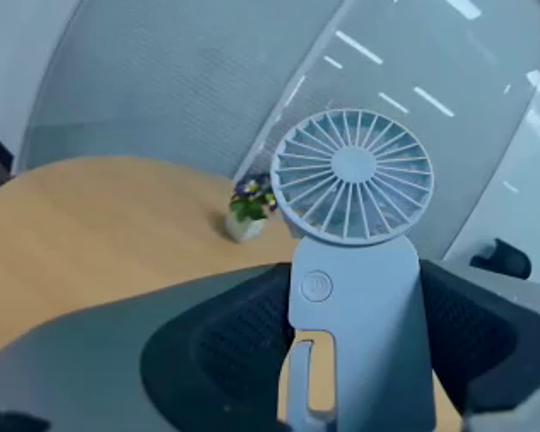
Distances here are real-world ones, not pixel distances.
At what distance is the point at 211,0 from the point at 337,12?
1.791 feet

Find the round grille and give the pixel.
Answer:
[354,175]

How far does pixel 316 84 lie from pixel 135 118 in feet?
2.65

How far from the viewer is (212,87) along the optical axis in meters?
1.01

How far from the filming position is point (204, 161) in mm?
1128

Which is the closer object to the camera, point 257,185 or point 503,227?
point 257,185

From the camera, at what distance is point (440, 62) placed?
0.83 metres

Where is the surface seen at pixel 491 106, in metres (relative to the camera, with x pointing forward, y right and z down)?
(0.872, 1.068, -0.481)

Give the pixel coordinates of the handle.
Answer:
(359, 350)

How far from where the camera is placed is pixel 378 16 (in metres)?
0.79

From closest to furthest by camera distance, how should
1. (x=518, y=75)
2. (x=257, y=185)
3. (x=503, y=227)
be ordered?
(x=257, y=185) → (x=518, y=75) → (x=503, y=227)

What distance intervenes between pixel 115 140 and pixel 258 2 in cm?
87.7

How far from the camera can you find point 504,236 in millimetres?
1140

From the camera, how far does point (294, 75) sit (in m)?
0.94

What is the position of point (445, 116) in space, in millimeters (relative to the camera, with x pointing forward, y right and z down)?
(930, 787, -421)

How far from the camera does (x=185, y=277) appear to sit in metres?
0.46

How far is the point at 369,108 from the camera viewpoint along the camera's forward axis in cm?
96.1

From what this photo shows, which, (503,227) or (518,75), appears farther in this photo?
(503,227)

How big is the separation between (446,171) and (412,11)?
2.617 ft
